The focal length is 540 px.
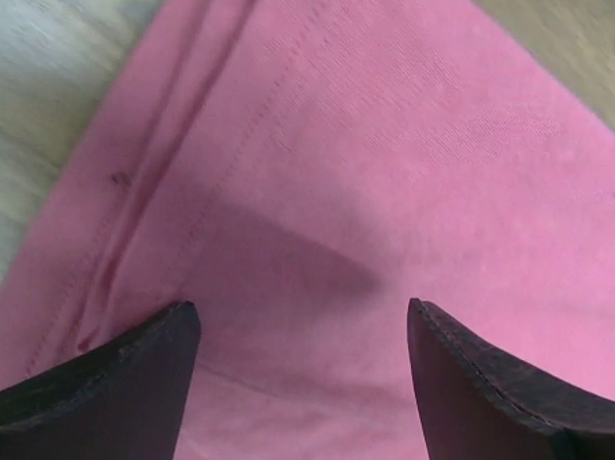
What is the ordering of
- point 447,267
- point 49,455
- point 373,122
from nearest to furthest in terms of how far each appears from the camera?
point 49,455 < point 373,122 < point 447,267

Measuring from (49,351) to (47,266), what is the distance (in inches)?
0.93

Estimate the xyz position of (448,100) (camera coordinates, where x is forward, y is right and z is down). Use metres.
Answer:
(0.163, 0.043, -0.039)

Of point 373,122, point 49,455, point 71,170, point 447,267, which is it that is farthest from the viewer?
point 447,267

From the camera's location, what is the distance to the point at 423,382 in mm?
126

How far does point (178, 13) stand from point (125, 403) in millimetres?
93

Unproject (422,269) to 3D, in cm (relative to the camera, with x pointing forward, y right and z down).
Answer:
(17.5, 3.8, 1.3)

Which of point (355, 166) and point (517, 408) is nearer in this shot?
point (517, 408)

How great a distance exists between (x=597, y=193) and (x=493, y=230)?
0.044 metres

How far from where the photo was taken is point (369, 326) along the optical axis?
0.173 metres

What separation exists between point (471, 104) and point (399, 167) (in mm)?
31

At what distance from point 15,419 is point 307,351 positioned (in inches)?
4.15

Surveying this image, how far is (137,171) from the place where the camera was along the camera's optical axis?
0.138 m

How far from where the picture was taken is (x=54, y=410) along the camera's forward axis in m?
0.076

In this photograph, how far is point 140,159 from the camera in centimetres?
13.9

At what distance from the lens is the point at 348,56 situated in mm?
149

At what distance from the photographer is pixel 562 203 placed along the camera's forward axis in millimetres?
185

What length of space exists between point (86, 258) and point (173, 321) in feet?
0.104

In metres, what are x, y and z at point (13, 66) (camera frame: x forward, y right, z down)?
(0.126, -0.068, -0.038)

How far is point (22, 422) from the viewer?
68mm

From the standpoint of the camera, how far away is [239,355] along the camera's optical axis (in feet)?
0.527

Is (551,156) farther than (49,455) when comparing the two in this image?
Yes

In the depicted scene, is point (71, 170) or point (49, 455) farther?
point (71, 170)
